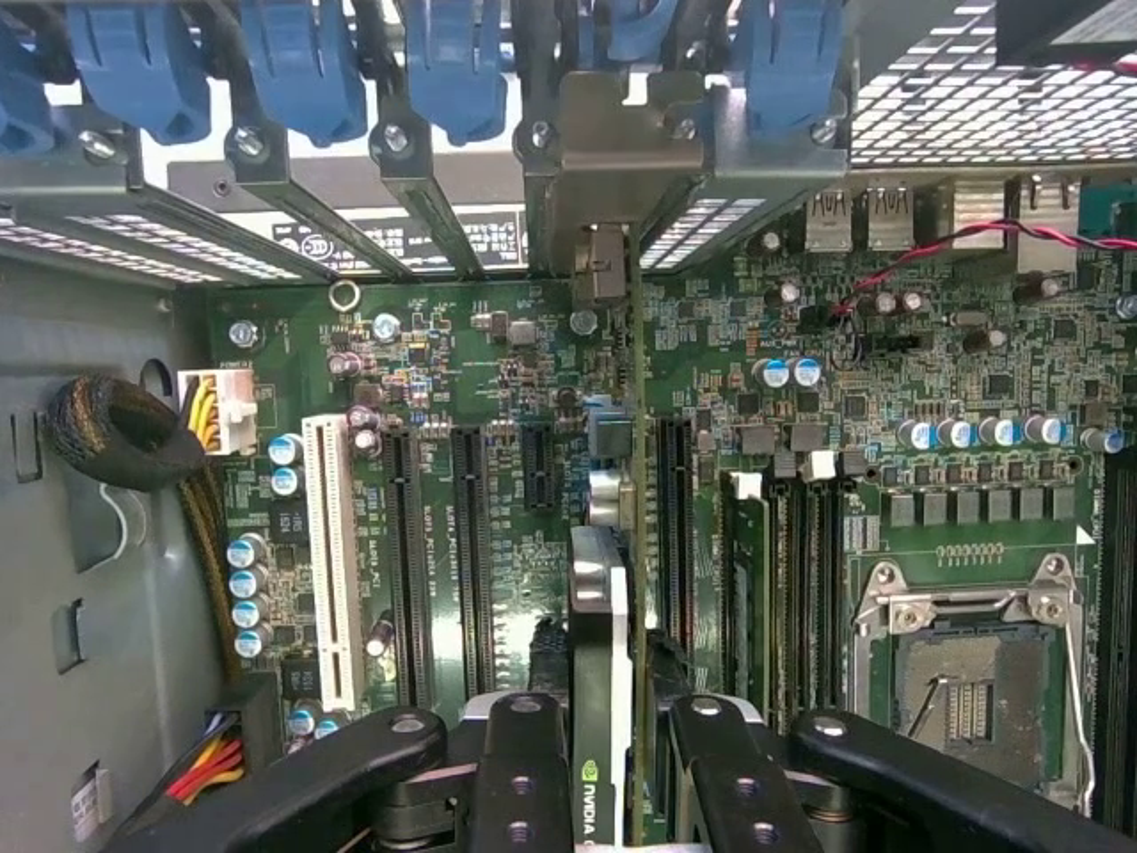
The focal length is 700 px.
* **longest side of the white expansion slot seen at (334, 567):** 8.5 cm
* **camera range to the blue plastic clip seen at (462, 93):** 8.6 cm
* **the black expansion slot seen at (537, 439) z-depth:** 20.9 cm
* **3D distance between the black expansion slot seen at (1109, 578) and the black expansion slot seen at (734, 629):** 12.3 cm
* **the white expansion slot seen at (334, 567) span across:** 1.2 cm
